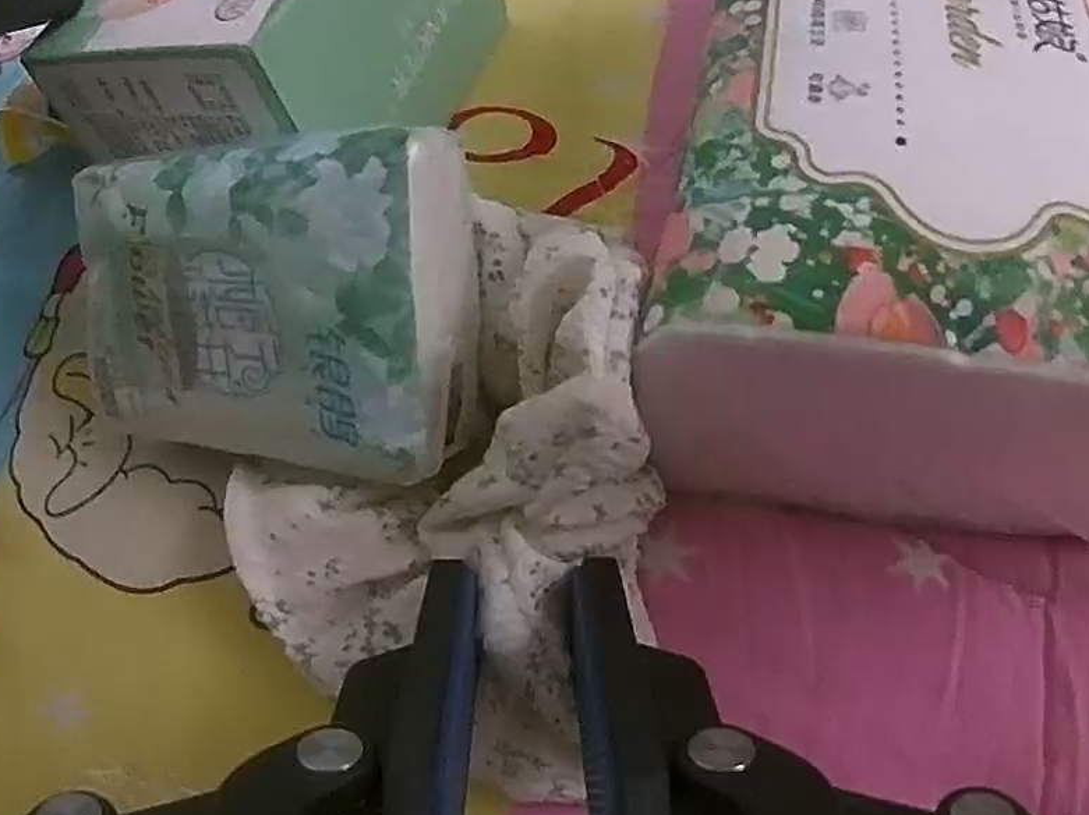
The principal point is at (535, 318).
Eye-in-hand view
Estimate the offset from the camera to the soft mint tissue pack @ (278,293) in centimeters, expressed along x right, y down, z forward. (-3.8, -1.0, 12.7)
